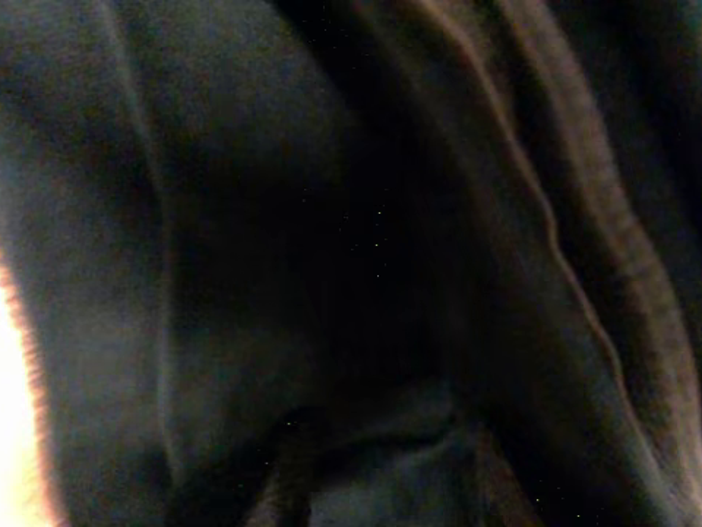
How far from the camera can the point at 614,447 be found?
9.9 cm

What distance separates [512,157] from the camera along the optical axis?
0.095 meters

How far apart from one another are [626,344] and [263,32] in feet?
0.328

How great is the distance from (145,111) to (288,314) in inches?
1.69

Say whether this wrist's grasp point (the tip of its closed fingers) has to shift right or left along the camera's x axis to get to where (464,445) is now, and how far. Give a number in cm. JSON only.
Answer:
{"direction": "right", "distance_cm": 1.9}

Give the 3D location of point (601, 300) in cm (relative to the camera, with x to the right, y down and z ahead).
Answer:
(5.8, 0.9, 10.4)

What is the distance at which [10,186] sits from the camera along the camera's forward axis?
71mm

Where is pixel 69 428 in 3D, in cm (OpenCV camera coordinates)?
(-4.6, 2.7, 8.2)

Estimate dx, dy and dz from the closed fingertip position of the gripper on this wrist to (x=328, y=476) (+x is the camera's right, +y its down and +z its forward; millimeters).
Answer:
(-13, 12, 7)

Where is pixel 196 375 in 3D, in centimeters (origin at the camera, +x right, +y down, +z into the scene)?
(-2.7, 2.0, 8.8)

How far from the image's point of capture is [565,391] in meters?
0.099

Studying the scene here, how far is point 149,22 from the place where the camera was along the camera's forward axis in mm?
78

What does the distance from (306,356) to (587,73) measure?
8.3cm

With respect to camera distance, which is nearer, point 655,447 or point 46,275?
point 46,275

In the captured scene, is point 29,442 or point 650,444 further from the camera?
point 650,444

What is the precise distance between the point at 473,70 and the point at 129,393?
85mm

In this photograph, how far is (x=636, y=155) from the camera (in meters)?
0.101

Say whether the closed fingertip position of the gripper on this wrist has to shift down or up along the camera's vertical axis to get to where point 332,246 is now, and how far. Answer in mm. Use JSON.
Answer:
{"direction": "up", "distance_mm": 37}

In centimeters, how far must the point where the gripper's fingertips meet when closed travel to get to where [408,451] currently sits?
1.6

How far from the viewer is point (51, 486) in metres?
0.083

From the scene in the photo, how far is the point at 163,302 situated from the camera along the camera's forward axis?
0.281 feet

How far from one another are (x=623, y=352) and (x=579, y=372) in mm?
15

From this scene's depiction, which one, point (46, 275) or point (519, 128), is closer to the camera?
point (46, 275)

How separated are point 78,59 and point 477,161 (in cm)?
6.9

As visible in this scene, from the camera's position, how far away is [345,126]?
0.302ft
